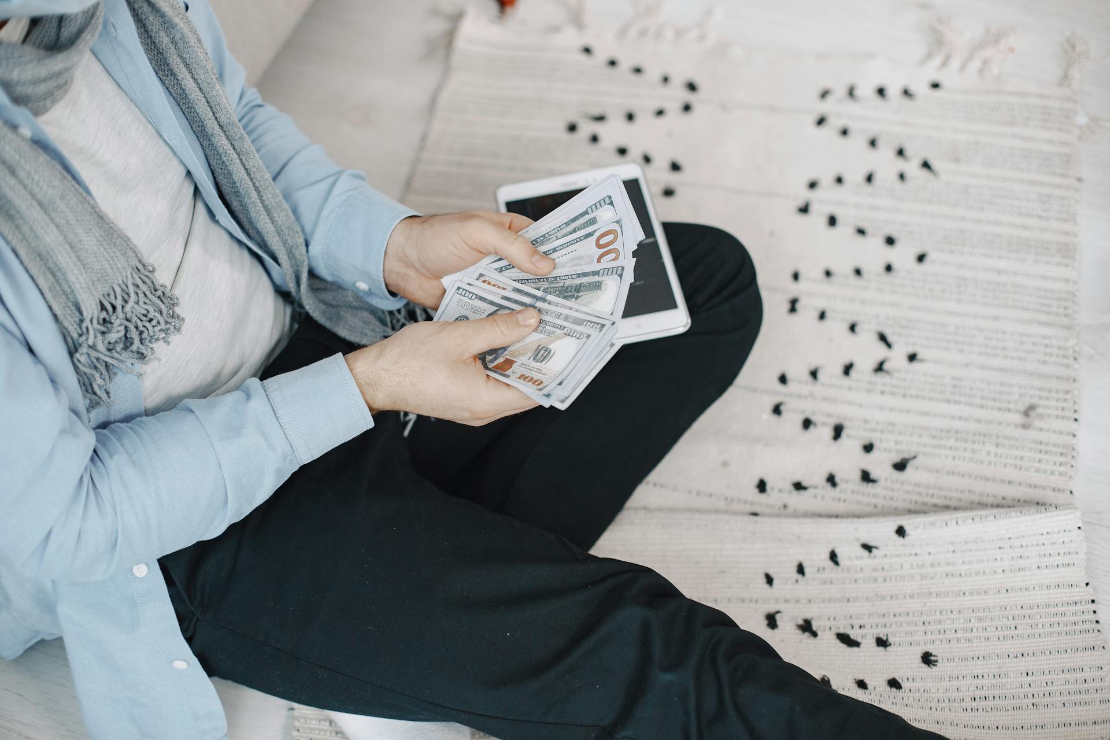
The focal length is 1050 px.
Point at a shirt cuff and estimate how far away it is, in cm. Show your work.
Location: (361, 245)
Edges: (355, 291), (369, 187)
Size in the image = sqrt((369 - 355)^2 + (291 - 187)^2) = 105 px
Physical size ≈ 10.3 cm
Distance from the camera = focal length * physical size / size in the image = 1050 * 10.3 / 105 = 103.0 cm
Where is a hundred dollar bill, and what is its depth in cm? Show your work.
Location: (525, 353)
Edges: (443, 301), (568, 367)
Size in the image = sqrt((568 - 443)^2 + (367 - 301)^2) = 141 px
Physical size ≈ 12.9 cm
Distance from the camera = focal length * physical size / size in the image = 1050 * 12.9 / 141 = 96.1 cm
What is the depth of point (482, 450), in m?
1.096
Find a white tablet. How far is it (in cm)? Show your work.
Location: (651, 254)
Edges: (555, 178), (688, 328)
Size in the image = sqrt((688 - 555)^2 + (328 - 178)^2) = 200 px
Physical size ≈ 20.7 cm
Distance from the camera = focal length * physical size / size in the image = 1050 * 20.7 / 200 = 108.7 cm
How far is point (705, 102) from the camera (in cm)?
145.8
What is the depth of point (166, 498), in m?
0.821
